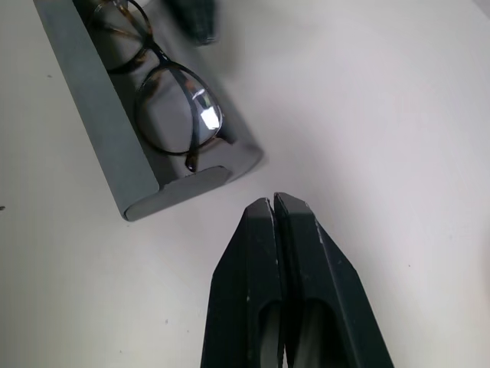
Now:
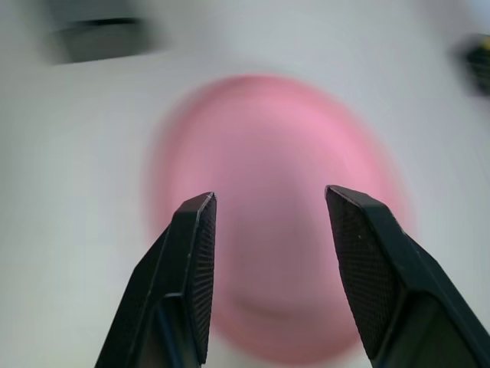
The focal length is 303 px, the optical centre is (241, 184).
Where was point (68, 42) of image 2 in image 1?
[151, 203]
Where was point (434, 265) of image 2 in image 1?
on the gripper
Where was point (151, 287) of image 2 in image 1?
on the gripper
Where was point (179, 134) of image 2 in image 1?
hidden
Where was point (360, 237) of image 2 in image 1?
on the gripper
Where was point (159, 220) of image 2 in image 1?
out of view
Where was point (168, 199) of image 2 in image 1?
out of view
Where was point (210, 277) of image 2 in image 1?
on the gripper
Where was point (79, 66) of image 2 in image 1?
[160, 214]
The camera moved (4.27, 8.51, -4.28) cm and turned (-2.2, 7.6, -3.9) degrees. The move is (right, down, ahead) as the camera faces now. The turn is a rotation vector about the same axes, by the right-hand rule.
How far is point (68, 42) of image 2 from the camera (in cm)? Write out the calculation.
Same point in image 1: (151, 203)
Lens distortion: small
Without the rotation = (151, 203) rotated by (2.2, -7.6, 3.9) degrees = (105, 184)
Disparity in y = 184 - 42 = 142 px
Pixels from centre = 184 - 184 = 0 px
Depth = (focal length × move down - pixels from centre × move ahead) / disparity = (303 × 8.51 - 0 × (-4.28)) / 142 = (2578.53 - 0) / 142 = 2578.53 / 142 = 18.2 cm
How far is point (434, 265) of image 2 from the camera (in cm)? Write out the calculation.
Same point in image 1: it moves with the camera, so can't triangulate
Depth ≈ 6.2 cm
